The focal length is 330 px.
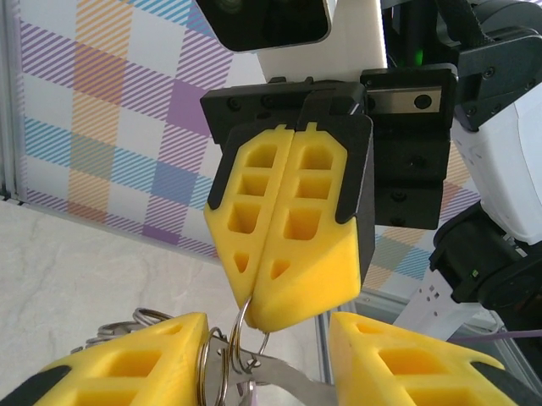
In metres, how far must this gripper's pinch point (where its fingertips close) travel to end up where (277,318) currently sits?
0.004

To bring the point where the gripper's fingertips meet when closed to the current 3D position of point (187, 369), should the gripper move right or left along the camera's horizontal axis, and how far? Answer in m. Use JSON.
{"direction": "left", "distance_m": 0.018}

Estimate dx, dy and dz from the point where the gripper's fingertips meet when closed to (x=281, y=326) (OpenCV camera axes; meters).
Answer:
(0.004, 0.000, 0.003)

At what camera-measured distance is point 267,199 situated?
10.5cm

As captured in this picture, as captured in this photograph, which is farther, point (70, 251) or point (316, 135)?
point (70, 251)

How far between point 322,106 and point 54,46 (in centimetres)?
64.6

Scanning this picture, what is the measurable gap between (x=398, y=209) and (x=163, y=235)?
2.358ft

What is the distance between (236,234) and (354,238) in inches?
1.39

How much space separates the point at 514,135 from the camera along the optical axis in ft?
0.777

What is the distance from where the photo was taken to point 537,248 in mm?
328

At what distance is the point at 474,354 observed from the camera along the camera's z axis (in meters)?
0.067

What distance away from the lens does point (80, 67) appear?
591 mm

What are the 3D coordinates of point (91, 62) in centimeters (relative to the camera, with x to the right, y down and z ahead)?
(-31.2, -25.3, 58.6)

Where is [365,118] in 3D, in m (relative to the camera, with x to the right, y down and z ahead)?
(0.032, -0.028, 0.108)

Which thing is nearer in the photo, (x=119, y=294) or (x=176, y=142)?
(x=119, y=294)

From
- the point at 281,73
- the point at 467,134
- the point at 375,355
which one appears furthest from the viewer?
the point at 467,134

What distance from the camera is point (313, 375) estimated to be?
1.987 feet

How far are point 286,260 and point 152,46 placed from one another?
1.940 ft

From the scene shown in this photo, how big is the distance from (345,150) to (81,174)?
0.744 m

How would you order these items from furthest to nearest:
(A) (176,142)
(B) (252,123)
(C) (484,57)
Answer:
(A) (176,142)
(C) (484,57)
(B) (252,123)

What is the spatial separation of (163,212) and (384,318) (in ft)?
1.909

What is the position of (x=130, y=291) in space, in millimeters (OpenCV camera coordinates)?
(-249, 161, 608)

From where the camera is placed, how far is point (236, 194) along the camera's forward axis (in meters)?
0.111

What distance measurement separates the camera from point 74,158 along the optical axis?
0.692 meters

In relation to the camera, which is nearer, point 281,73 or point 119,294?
point 281,73

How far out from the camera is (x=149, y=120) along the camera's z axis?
64.3 cm

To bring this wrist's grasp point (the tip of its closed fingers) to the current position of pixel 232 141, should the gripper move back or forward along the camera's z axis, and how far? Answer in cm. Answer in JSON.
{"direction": "forward", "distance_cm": 3.0}
